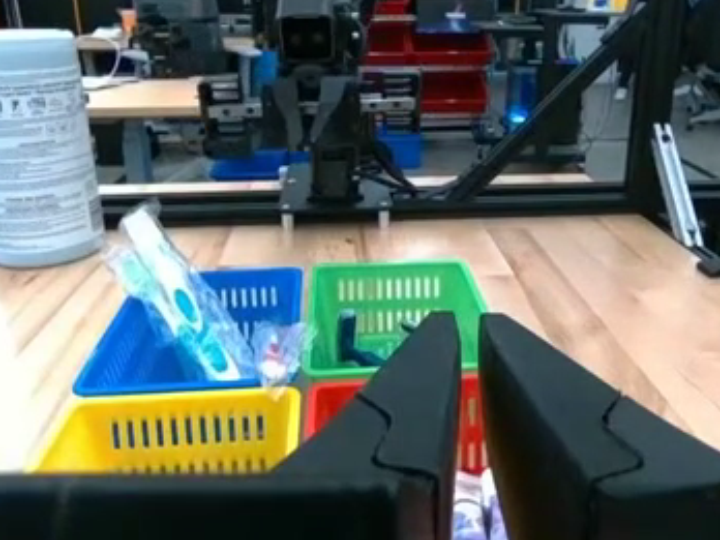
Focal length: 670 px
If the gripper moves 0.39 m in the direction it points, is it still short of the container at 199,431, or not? No.
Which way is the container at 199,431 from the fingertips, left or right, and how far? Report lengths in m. About 0.115 m left.
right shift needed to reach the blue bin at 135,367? No.
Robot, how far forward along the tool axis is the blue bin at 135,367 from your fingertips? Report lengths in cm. 24.1 cm ahead.
